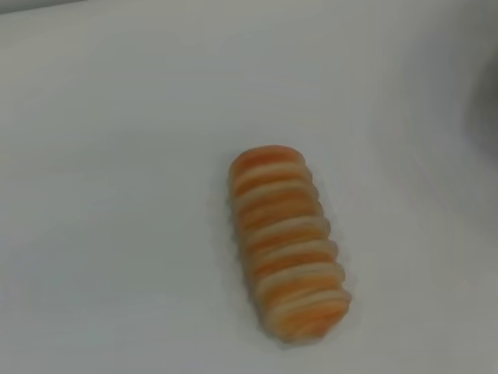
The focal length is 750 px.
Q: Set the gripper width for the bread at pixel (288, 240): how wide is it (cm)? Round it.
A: Close to 6cm.
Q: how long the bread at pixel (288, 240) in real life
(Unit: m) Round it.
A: Estimated 0.15m.
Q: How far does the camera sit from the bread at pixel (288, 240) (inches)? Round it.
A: Roughly 20in from the viewpoint.
